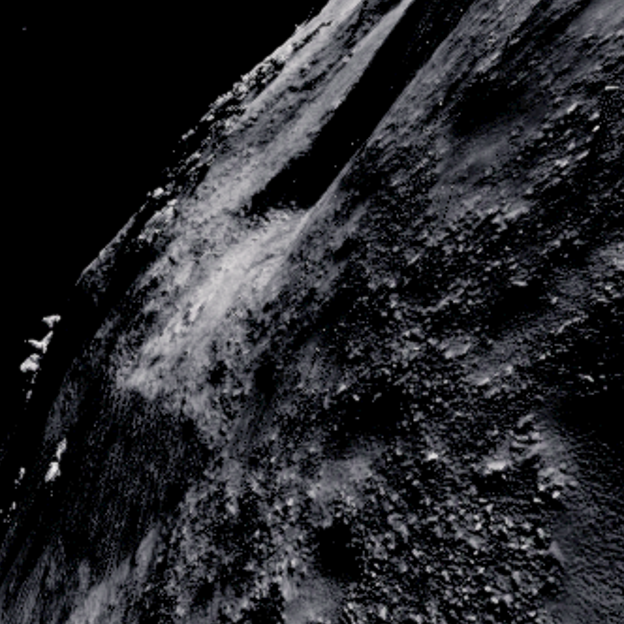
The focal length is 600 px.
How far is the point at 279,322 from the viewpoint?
28.5ft

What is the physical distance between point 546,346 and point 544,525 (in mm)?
960

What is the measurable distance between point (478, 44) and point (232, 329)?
630 cm

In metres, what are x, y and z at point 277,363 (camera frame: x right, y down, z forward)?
(-0.47, 0.62, 7.69)

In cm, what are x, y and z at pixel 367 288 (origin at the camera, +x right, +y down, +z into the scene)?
(54, -26, 616)

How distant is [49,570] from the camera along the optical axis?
14.0 meters

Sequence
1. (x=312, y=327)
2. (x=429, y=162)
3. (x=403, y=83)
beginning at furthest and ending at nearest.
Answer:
(x=403, y=83) > (x=312, y=327) > (x=429, y=162)

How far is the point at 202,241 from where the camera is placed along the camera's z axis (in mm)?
23179

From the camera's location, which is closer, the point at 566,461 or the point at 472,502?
the point at 566,461

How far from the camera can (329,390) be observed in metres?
5.72

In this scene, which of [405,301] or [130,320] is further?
[130,320]

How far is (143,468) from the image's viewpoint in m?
10.9

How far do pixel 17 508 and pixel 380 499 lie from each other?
2612 cm

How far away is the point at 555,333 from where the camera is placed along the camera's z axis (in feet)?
11.0

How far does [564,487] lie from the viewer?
282 cm

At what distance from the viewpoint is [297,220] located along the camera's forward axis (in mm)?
14785

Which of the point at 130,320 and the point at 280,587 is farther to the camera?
the point at 130,320

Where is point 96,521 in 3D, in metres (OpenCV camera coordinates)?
(-4.43, 4.22, 12.27)

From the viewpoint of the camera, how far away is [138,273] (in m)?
30.4

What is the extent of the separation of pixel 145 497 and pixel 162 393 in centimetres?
279

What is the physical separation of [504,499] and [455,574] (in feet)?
1.47

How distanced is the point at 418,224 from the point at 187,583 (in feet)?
14.4

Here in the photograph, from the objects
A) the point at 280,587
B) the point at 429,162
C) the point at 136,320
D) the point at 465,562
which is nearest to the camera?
the point at 465,562
